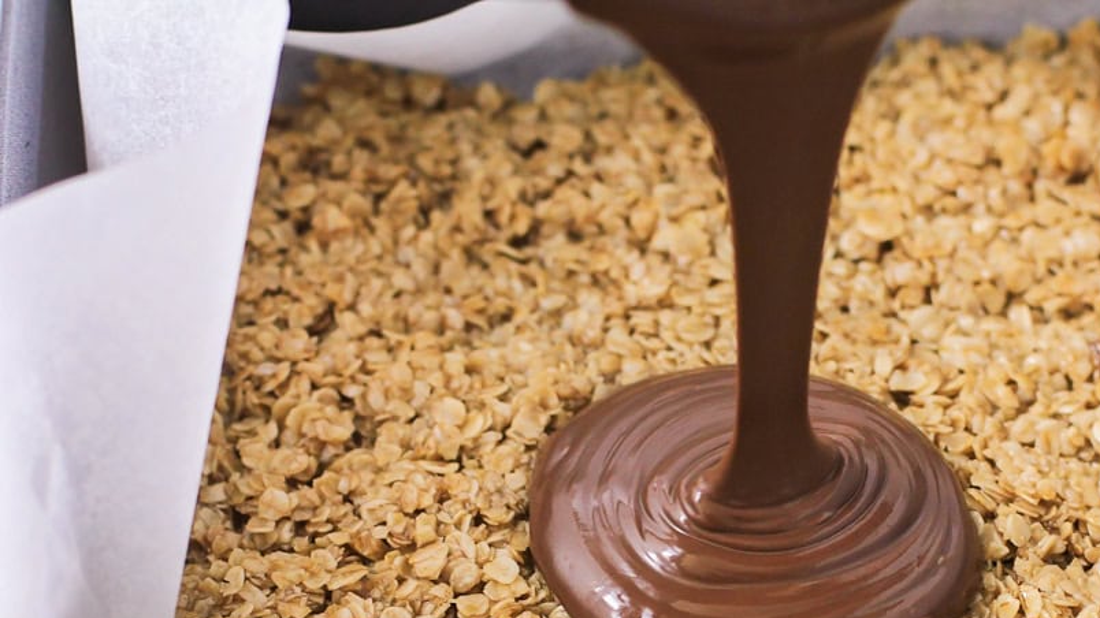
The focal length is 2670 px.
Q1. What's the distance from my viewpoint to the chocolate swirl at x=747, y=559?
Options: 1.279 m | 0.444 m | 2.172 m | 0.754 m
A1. 0.444 m

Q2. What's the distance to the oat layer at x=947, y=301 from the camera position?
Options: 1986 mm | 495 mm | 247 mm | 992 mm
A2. 495 mm

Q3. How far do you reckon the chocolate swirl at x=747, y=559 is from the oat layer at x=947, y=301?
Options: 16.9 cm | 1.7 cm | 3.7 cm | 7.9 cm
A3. 7.9 cm

